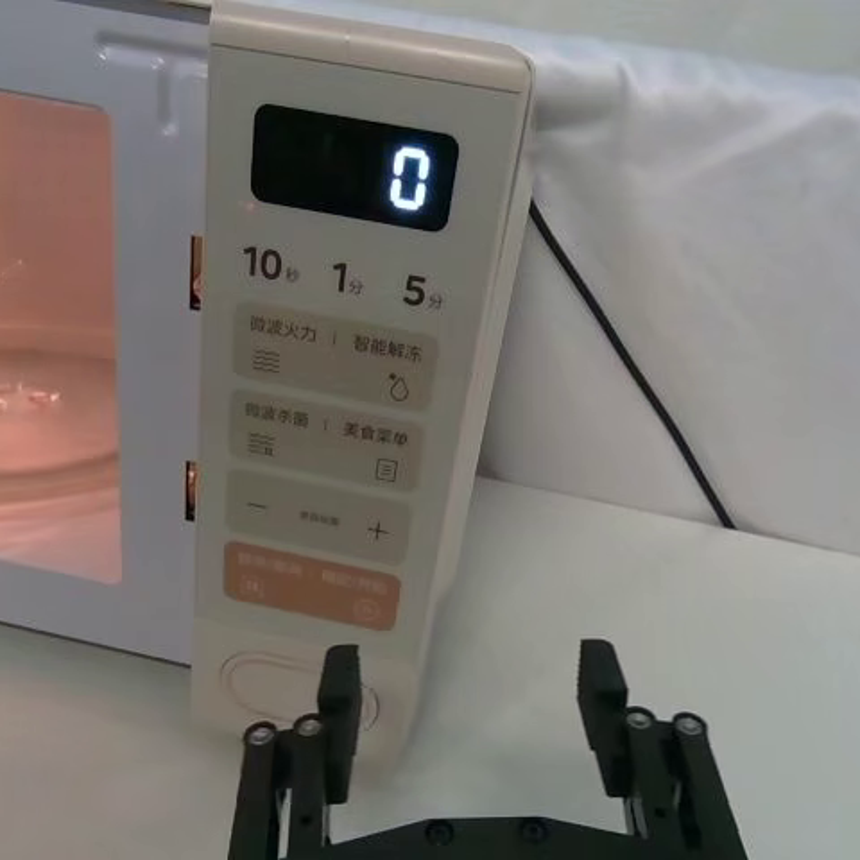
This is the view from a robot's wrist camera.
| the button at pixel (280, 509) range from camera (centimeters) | 22.7 |
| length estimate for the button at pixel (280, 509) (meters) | 0.060 |
